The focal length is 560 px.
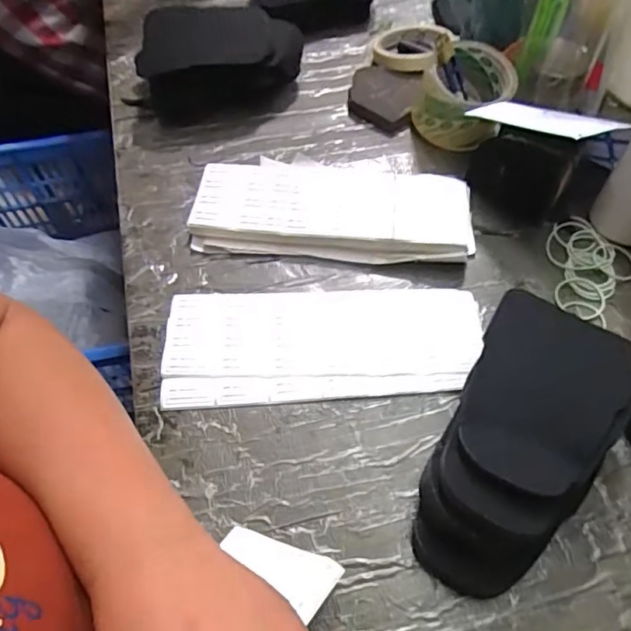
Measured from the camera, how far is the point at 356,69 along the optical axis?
65.6cm

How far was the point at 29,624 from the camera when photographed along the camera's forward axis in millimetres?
228

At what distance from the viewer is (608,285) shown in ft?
1.63

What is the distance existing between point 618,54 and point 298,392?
48.7 centimetres

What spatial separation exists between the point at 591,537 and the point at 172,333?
35.3 cm

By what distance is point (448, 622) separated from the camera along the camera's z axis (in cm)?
36.4

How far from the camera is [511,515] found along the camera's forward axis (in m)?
0.33

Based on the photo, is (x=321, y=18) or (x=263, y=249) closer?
(x=263, y=249)

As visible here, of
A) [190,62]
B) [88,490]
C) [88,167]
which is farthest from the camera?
[88,167]

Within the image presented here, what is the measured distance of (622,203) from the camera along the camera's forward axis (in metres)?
0.50

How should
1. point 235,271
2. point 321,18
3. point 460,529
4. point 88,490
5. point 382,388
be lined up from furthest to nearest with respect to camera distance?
point 321,18 → point 235,271 → point 382,388 → point 460,529 → point 88,490

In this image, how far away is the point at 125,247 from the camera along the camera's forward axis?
1.706 ft

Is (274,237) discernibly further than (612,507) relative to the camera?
Yes

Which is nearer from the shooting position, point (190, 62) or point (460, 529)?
point (460, 529)

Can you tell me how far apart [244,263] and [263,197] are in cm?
6.6

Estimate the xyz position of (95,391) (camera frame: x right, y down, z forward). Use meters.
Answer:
(-0.131, 0.045, 0.329)

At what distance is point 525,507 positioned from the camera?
1.086 feet

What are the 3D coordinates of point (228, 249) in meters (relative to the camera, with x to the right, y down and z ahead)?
(-0.081, -0.062, 0.519)

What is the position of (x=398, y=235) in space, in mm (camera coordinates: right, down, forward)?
(75, -73, 503)

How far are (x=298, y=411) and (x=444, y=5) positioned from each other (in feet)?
1.95

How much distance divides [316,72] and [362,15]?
0.12 meters

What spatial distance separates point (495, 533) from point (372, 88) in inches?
18.83

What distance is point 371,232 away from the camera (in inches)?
19.89
